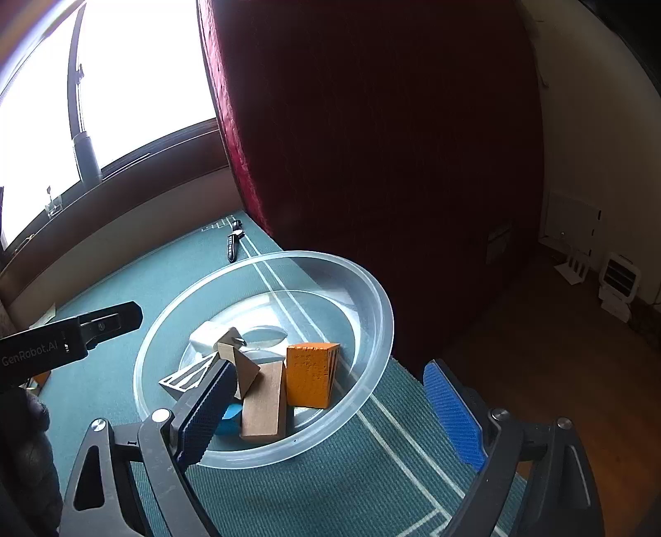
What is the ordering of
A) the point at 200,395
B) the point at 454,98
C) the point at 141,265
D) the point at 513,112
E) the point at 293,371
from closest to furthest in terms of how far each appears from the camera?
the point at 200,395 < the point at 293,371 < the point at 141,265 < the point at 454,98 < the point at 513,112

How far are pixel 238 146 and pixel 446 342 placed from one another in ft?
3.235

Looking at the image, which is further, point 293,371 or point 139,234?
point 139,234

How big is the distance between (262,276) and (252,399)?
0.180m

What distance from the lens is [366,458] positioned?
0.420 feet

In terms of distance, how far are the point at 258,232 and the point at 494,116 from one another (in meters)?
0.945

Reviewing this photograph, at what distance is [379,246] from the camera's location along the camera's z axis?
0.583 m

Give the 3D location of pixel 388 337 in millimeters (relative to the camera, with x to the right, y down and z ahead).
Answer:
(37, 31, 161)

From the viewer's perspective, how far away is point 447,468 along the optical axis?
11.0 cm

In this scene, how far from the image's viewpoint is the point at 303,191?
451 millimetres

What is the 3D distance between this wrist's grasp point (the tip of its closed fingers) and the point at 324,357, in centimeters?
3.7

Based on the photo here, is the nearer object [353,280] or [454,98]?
[353,280]

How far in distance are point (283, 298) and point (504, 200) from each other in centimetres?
103.5

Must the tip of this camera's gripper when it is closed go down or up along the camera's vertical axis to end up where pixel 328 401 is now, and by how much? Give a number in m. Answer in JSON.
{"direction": "down", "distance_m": 0.039}

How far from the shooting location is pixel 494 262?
0.958 meters

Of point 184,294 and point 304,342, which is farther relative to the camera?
point 184,294

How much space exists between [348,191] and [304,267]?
27.8 cm

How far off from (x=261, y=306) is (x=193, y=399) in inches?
7.63

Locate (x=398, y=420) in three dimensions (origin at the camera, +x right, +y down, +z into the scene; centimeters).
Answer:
(4.3, 8.4, 14.5)

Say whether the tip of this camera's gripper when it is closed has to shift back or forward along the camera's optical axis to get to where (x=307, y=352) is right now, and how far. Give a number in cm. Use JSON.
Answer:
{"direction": "forward", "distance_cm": 3.8}

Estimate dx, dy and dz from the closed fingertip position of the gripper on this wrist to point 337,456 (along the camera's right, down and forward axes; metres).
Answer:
(0.002, 0.065, 0.003)

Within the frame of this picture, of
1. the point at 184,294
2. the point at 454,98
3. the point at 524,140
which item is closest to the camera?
the point at 184,294

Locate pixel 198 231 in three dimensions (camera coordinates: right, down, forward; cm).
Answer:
(-32.5, -14.3, 54.4)

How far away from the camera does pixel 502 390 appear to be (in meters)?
0.742

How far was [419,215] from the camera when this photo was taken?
61.0 cm

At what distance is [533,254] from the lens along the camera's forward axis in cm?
133.7

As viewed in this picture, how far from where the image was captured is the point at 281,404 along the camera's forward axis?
152 millimetres
